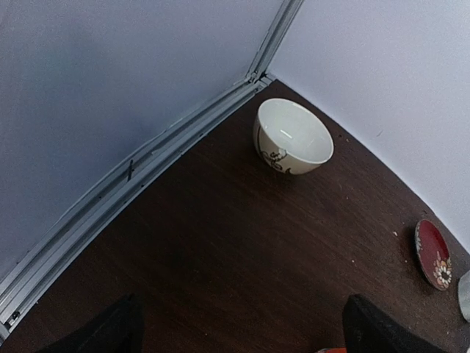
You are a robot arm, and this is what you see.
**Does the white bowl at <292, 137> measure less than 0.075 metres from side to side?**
no

